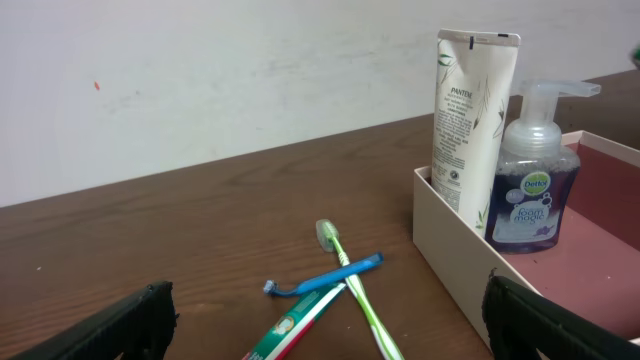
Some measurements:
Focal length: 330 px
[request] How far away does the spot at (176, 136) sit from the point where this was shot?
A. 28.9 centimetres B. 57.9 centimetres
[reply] B.
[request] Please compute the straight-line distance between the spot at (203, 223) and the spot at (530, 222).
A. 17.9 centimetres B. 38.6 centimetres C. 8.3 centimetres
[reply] B.
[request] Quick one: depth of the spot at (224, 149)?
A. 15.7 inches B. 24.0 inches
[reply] B.
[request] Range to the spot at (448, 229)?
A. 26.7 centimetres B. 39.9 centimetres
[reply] A.
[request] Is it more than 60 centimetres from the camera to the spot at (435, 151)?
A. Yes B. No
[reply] B.
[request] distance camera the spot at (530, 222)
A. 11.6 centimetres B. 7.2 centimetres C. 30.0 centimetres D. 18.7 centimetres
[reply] C.
